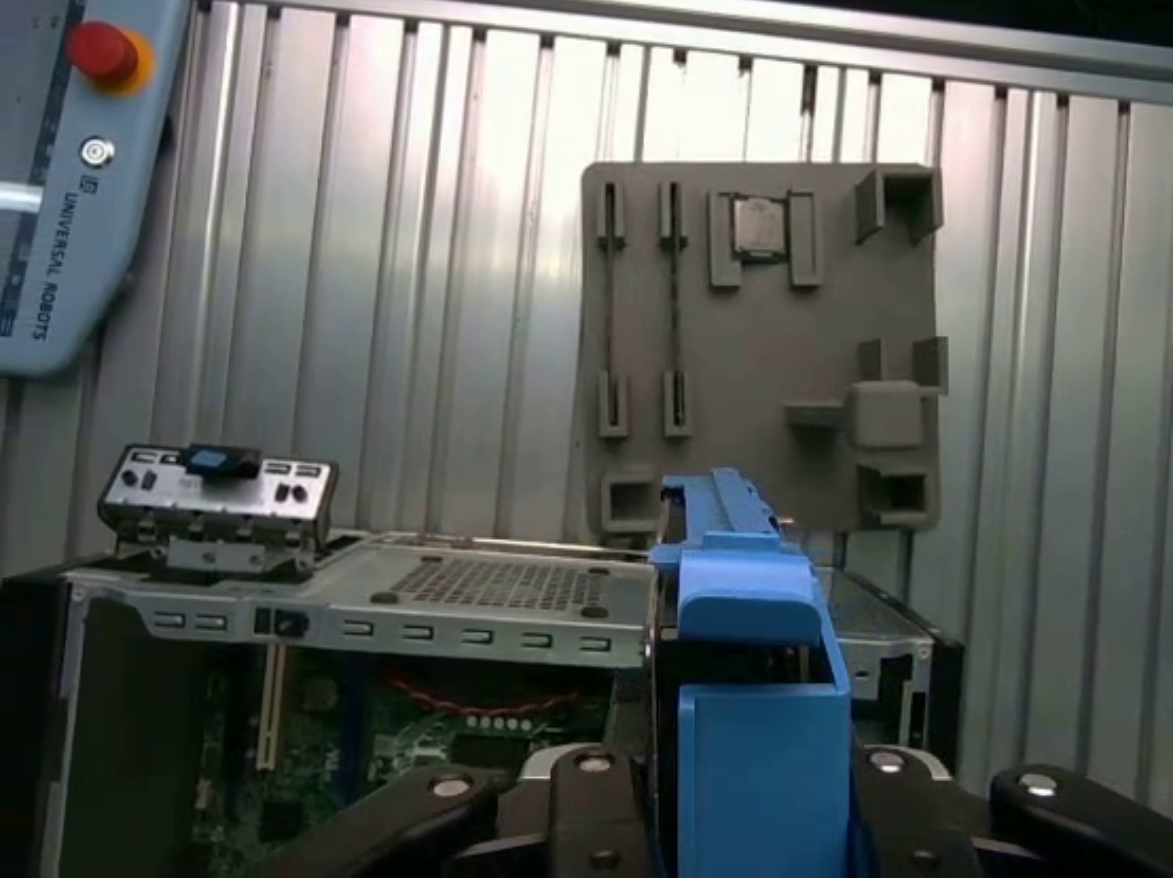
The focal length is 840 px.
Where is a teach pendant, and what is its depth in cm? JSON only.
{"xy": [64, 117], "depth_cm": 44.1}
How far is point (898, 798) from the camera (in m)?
0.103
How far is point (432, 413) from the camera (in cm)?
48.5
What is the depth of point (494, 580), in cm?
37.1
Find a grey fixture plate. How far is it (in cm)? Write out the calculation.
Pixel: (763, 350)
Edges: (579, 353), (945, 345)
Span in the image = sqrt((945 - 579)^2 + (353 - 345)^2) = 366 px
Real span: about 20.6 cm
Depth = focal length * real span / span in the image = 840 * 20.6 / 366 = 47.3 cm
